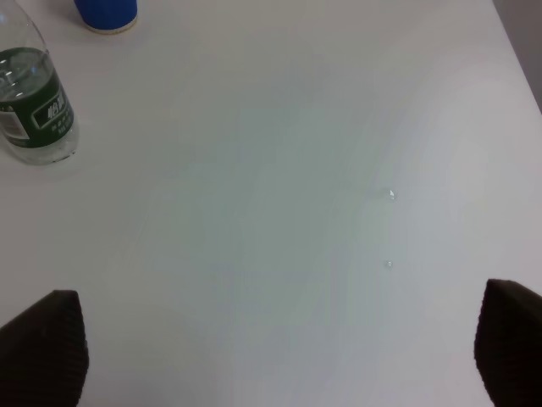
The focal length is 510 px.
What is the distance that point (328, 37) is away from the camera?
0.548m

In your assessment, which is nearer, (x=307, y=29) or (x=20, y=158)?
(x=20, y=158)

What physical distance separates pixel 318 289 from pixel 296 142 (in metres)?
0.148

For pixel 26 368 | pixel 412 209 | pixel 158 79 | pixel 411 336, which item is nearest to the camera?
pixel 26 368

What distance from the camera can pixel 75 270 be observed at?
38.2cm

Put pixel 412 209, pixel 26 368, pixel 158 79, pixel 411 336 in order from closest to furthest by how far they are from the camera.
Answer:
pixel 26 368 < pixel 411 336 < pixel 412 209 < pixel 158 79

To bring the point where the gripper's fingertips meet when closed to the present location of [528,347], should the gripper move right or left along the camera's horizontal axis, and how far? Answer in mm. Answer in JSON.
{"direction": "right", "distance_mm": 46}

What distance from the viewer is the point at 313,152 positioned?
457 mm

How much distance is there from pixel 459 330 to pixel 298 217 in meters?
0.145

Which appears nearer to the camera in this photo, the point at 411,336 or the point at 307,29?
the point at 411,336

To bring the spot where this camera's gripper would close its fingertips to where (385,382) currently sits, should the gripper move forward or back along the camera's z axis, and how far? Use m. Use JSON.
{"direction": "forward", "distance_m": 0.221}

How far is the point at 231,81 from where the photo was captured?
0.506 metres

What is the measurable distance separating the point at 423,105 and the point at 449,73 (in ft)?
0.189

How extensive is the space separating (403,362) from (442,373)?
2.6cm

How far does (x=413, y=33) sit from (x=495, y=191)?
214mm

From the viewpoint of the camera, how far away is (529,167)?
454 mm

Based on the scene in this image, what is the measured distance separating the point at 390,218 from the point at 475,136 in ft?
0.423

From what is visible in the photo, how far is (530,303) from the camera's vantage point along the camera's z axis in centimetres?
10.4

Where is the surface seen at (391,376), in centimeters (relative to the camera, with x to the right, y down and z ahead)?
(8.2, 11.3, 34.3)

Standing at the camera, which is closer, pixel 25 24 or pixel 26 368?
pixel 26 368

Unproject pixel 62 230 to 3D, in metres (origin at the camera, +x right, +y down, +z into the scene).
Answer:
(-0.162, 0.018, 0.402)

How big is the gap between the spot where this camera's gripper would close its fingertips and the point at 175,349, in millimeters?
249

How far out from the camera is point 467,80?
518 millimetres

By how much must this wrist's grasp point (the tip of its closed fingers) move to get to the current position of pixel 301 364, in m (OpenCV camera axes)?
(0.017, 0.076, 0.226)

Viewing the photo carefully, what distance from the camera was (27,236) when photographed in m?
0.397

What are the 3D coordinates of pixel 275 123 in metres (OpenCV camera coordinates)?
(0.006, -0.078, 0.476)

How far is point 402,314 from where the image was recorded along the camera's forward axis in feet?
1.212
